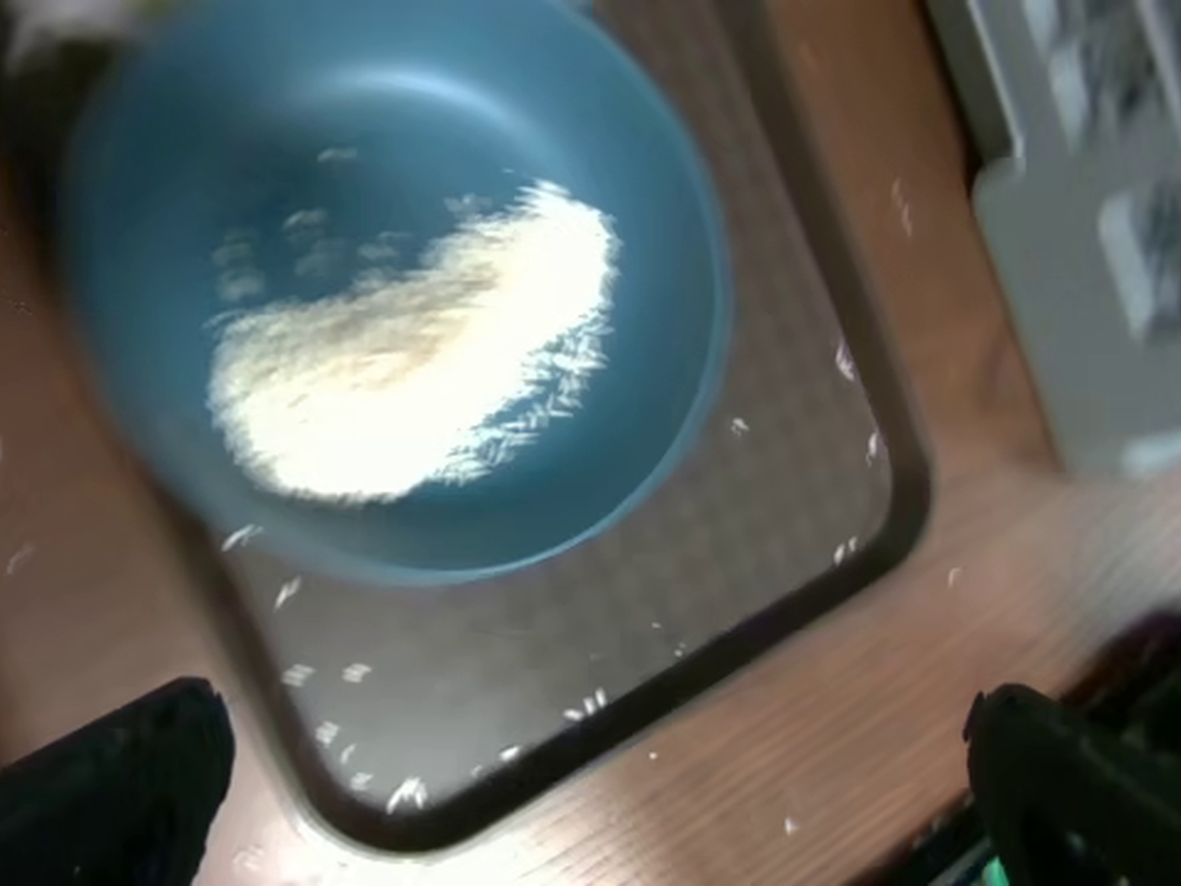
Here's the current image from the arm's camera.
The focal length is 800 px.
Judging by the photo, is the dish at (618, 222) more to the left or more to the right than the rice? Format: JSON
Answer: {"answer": "right"}
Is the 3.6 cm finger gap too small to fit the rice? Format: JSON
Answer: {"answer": true}
